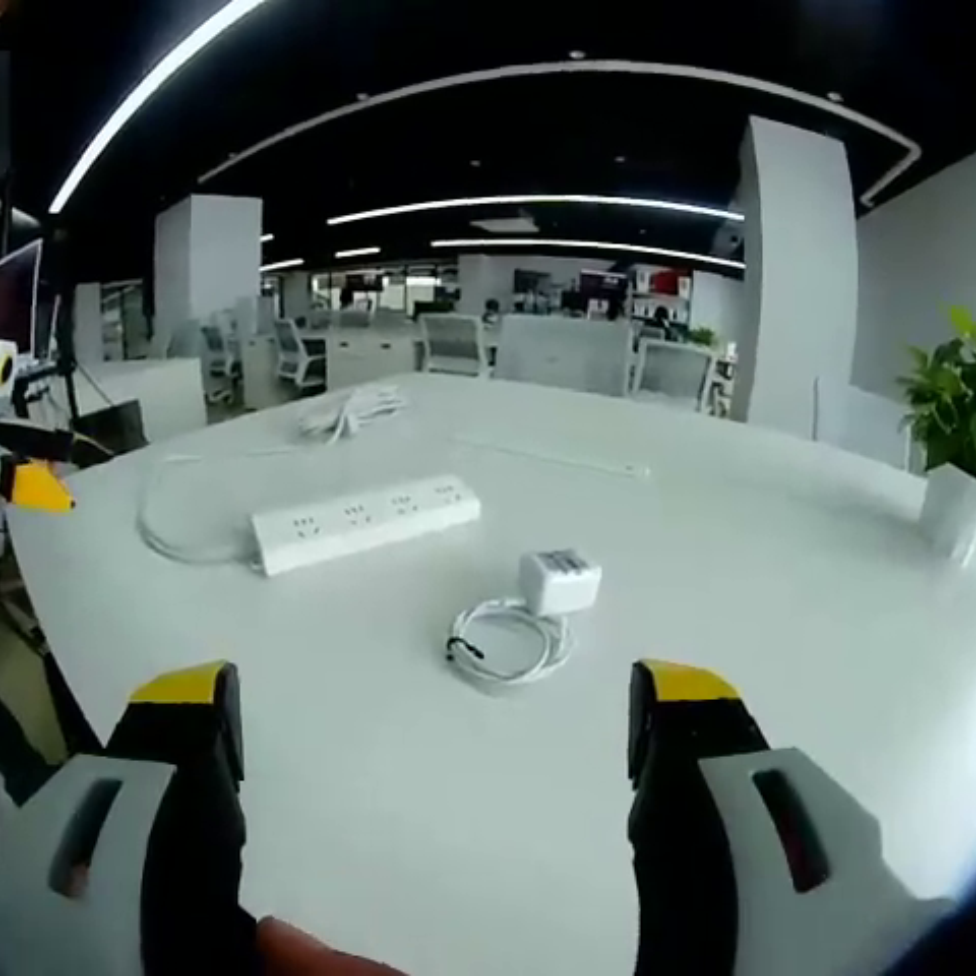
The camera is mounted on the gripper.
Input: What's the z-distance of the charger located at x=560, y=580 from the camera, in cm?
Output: 26.2 cm
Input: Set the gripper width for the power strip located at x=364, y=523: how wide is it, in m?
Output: 0.050 m
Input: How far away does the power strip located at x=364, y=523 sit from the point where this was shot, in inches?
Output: 14.0 in
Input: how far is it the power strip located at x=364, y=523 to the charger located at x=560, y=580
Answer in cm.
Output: 16.9 cm
